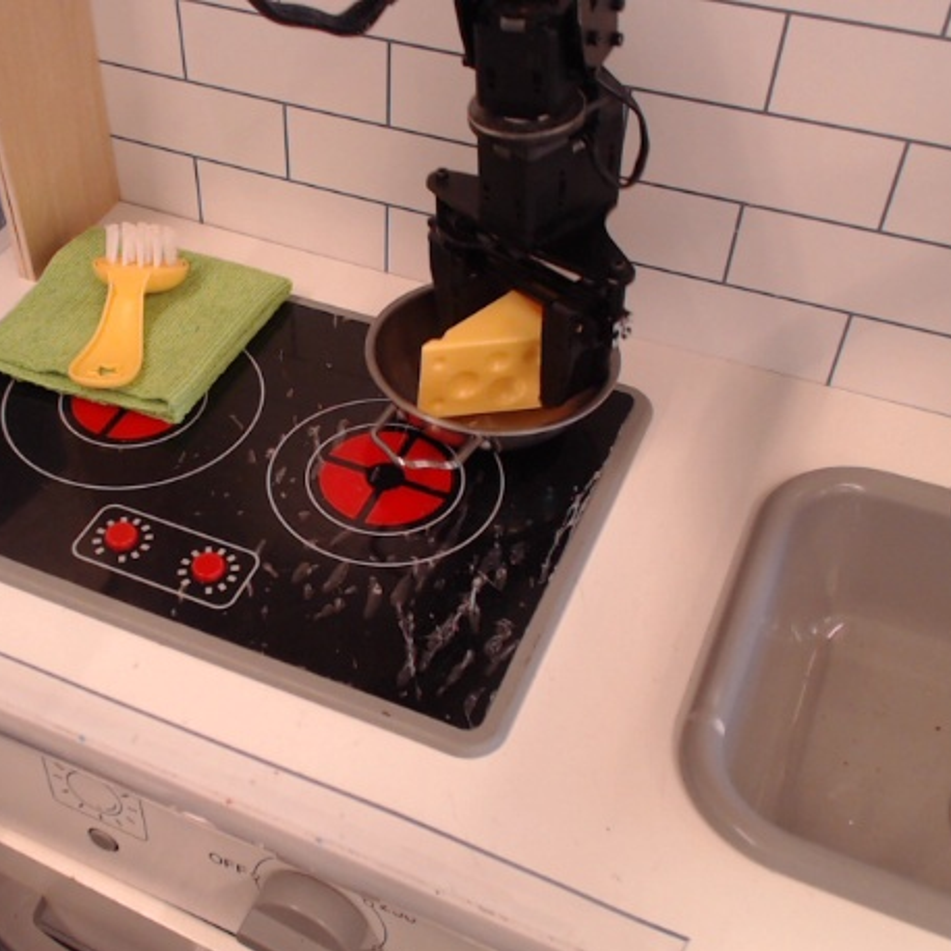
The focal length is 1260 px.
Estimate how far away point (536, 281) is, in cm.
46.9
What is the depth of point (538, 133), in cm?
42.0
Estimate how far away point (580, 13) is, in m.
0.394
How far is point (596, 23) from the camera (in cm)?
41.1
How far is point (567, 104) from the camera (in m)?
0.431
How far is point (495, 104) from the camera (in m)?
0.427
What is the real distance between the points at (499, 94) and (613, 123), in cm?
4.8
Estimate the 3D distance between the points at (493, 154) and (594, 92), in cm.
4.1
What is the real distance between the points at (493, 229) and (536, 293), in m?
0.030
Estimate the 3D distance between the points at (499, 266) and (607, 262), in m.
0.055
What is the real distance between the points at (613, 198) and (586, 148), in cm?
3.0
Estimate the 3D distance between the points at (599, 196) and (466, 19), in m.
0.083
